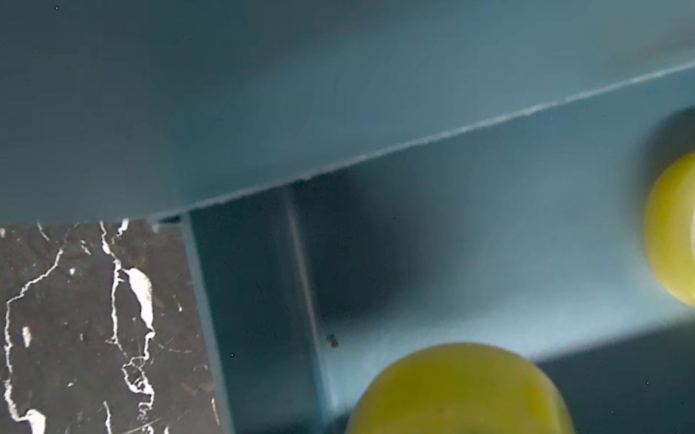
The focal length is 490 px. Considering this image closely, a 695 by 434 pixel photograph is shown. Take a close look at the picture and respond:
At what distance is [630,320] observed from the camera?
5.65 inches

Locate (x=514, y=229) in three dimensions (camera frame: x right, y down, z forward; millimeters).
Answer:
(54, 4, 152)

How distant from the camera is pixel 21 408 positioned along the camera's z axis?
0.879ft

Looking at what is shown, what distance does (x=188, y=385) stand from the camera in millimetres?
253

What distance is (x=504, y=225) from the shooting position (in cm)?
15.3

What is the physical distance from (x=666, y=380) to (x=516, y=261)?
0.197 feet

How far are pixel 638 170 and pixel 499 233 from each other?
0.049 m

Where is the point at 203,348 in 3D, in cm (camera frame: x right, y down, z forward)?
(-6.2, 5.6, 25.2)

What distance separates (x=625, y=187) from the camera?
142 mm

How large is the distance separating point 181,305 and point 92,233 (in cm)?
5.1

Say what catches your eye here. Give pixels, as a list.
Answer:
- yellow-green tape roll [446, 399]

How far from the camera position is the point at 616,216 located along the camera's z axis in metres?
0.143

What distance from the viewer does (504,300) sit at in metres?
0.154

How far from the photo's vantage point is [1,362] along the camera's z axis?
0.887ft
